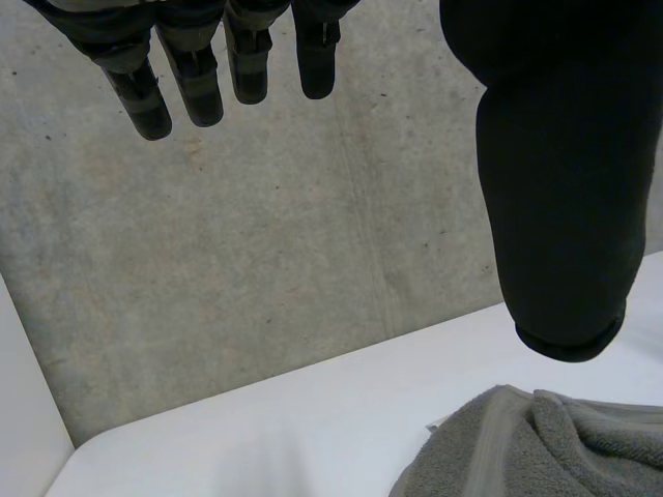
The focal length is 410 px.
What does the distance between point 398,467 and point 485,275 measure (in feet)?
1.395

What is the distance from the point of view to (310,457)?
51.9 cm

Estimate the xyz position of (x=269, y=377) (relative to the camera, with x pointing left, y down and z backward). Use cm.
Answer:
(11.0, 22.1, -71.5)

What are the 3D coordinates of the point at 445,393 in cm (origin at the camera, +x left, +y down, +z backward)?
(-16.0, 20.1, -57.2)

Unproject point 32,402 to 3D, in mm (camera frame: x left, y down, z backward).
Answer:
(438, 220, -589)

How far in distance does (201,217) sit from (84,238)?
178 mm

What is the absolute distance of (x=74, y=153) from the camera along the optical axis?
60.1 centimetres

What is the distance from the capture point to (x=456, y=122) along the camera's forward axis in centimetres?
71.5

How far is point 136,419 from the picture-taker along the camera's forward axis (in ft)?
2.227

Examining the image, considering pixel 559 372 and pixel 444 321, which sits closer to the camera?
pixel 559 372

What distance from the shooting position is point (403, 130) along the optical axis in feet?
2.289

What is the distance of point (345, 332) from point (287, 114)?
388mm

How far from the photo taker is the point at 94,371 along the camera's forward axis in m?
0.656

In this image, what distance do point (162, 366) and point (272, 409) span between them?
205 mm

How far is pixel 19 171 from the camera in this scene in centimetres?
59.0

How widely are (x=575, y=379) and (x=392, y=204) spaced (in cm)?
37.9

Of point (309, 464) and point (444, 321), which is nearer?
point (309, 464)

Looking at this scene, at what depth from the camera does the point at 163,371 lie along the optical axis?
0.677 m

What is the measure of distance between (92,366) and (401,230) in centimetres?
56.3

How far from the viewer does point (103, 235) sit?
0.627m
